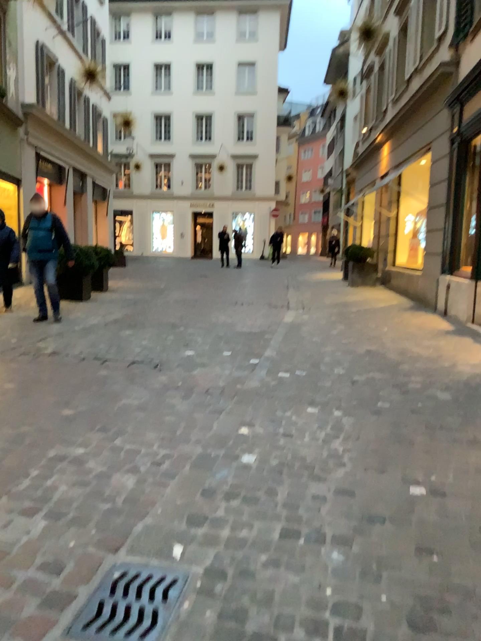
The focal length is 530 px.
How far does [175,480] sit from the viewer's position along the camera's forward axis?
2.81 m

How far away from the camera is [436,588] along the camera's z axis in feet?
6.45

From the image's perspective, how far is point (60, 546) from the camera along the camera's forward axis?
2.19 meters

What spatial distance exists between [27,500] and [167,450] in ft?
2.85

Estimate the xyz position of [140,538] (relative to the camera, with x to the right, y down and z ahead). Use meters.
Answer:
(-0.42, 0.96, 2.26)

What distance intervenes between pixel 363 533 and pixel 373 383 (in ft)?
8.28

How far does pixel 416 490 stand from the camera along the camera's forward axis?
274 centimetres

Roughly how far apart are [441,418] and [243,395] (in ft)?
4.98

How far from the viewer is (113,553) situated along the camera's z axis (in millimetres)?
2145

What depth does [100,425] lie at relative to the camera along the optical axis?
357 centimetres

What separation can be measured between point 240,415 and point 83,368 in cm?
186

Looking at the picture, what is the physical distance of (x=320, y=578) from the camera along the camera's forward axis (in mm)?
2027

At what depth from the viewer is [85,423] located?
362cm

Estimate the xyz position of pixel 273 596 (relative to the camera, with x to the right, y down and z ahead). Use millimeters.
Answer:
(122, 1023, 1921)

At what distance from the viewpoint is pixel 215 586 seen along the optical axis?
1975 mm

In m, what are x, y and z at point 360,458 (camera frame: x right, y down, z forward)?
(0.72, 0.86, 3.17)
